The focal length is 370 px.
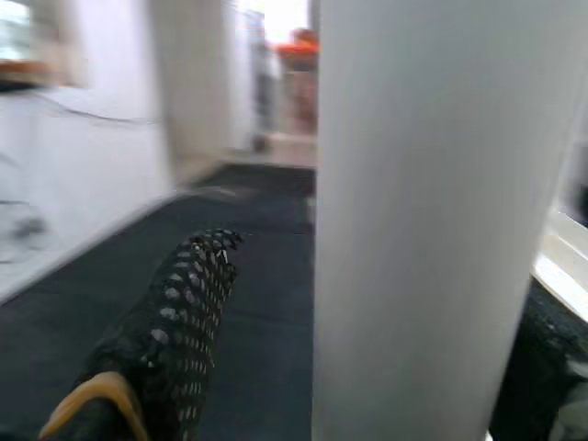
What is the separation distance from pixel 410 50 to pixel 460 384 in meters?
0.05

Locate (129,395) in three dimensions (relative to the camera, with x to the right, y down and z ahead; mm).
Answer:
(-26, 28, 58)

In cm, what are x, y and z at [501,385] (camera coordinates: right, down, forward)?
(3.5, 2.9, 6.3)

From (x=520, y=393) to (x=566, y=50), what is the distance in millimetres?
51

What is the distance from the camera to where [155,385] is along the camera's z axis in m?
0.06

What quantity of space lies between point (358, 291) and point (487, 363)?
24 millimetres

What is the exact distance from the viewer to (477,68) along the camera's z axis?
0.158ft

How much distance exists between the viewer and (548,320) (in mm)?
60

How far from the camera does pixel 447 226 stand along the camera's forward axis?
0.06 meters

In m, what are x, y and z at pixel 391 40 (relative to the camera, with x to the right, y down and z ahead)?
(0.013, -0.024, 0.050)

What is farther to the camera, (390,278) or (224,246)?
(224,246)

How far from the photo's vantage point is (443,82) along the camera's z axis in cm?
4.9

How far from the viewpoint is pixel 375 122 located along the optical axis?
5.5cm

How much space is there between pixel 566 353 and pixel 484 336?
12 mm

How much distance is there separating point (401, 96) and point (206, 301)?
5.0 centimetres

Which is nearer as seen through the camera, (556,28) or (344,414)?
(556,28)

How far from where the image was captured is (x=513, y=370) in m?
0.06

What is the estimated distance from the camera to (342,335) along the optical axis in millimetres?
65

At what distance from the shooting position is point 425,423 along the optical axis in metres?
0.06
